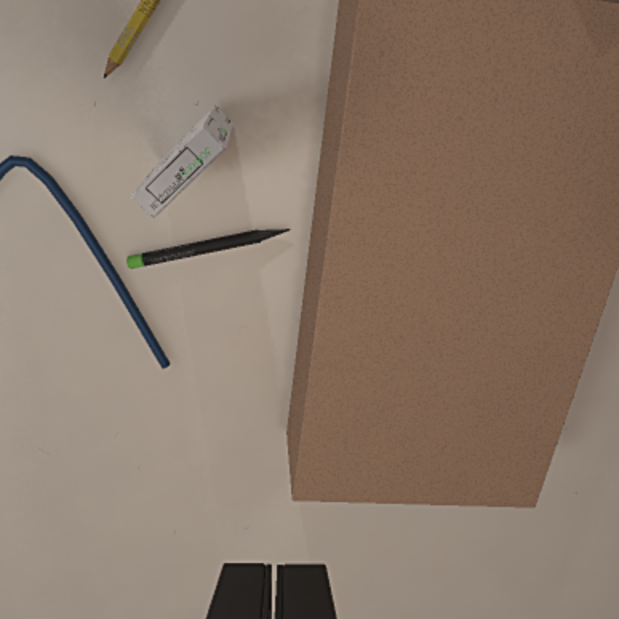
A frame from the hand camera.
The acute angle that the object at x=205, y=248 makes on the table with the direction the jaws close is 12°.
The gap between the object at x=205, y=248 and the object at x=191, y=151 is 35 millimetres.
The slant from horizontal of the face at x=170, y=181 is 0°.
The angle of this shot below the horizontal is 63°.
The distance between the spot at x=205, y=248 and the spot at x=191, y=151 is 91 millimetres.
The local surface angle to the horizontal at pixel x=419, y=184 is 0°.
